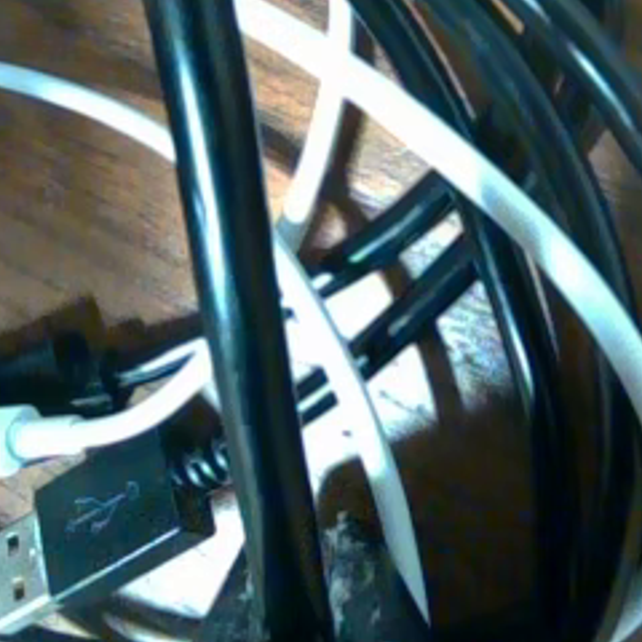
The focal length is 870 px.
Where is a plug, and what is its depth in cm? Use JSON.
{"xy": [113, 522], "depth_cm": 10.5}
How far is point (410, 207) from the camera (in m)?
0.09
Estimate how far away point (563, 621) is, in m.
0.08
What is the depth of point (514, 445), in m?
0.09
